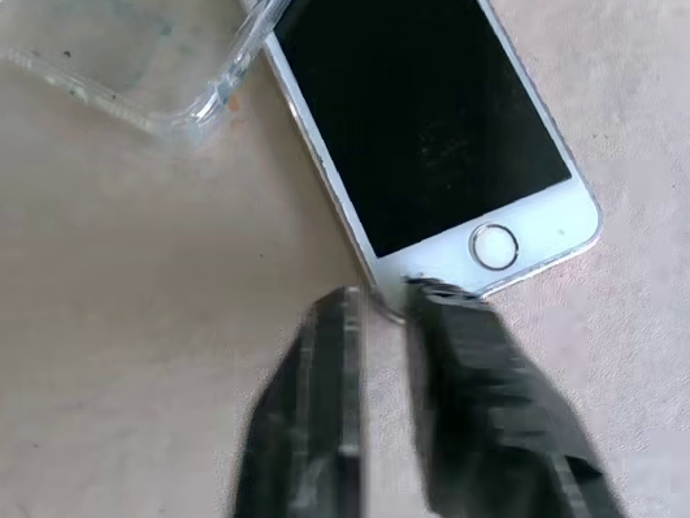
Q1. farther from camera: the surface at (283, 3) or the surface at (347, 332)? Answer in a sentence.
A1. For the surface at (283, 3) versus the surface at (347, 332), the deeper object is the surface at (283, 3).

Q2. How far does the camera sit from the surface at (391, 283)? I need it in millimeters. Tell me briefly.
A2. The depth of the surface at (391, 283) is 106 millimeters.

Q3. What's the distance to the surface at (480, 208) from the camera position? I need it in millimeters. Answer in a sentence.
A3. The z-distance from the camera to the surface at (480, 208) is 112 millimeters.

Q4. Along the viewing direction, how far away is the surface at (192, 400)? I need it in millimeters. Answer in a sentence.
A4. From where the picture was taken, the surface at (192, 400) is about 105 millimeters away.

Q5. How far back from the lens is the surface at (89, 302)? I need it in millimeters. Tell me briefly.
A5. The surface at (89, 302) is at a depth of 108 millimeters.

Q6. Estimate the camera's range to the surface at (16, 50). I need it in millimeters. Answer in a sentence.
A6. The surface at (16, 50) has a depth from the camera of 118 millimeters.

